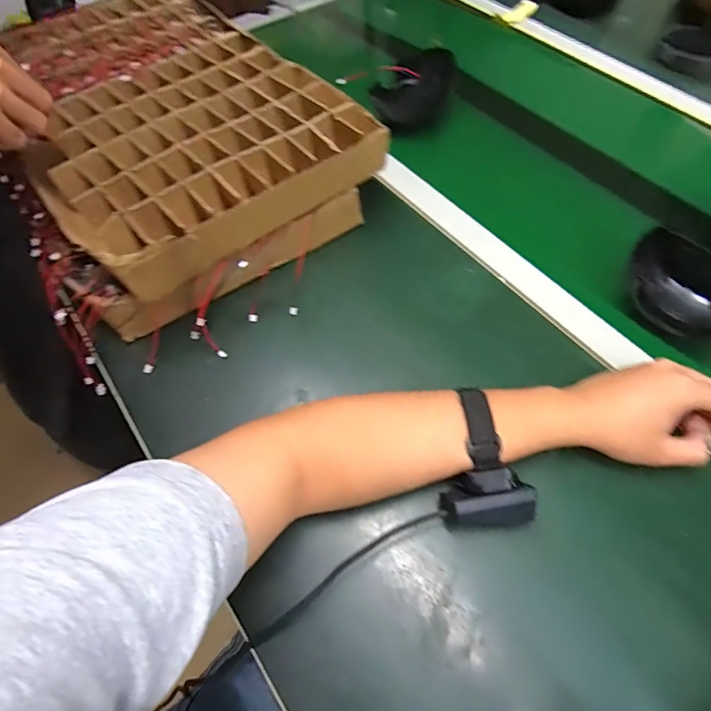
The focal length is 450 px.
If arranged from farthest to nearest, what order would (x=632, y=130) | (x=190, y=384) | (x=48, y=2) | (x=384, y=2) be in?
(x=384, y=2) > (x=632, y=130) > (x=48, y=2) > (x=190, y=384)

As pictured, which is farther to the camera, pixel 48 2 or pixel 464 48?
pixel 464 48

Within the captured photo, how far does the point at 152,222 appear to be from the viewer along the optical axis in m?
0.42

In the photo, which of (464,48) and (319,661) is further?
(464,48)

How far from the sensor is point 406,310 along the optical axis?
497 mm

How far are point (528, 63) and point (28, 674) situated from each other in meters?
1.23

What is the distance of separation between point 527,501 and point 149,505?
0.27 m

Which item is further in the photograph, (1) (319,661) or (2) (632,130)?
(2) (632,130)

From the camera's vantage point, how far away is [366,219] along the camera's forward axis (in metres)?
0.53

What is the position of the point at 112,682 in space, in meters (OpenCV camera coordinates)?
(-0.100, 0.135, 0.195)

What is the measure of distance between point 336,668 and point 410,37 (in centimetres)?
132.4

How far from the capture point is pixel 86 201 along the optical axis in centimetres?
43.6

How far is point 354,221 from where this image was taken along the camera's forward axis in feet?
1.71

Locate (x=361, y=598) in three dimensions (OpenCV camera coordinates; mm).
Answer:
(5, 187, 356)

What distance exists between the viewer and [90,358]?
0.47 m

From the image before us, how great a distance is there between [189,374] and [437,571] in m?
0.29

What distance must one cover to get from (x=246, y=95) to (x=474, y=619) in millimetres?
587

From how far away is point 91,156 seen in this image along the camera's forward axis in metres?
0.47

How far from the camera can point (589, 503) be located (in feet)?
1.22

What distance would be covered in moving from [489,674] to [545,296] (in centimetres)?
33.8

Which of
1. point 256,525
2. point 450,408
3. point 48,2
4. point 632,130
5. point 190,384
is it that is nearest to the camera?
point 256,525

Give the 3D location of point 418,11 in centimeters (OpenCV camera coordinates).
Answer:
(15.9, -86.3, 109.2)

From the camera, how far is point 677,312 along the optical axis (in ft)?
1.35
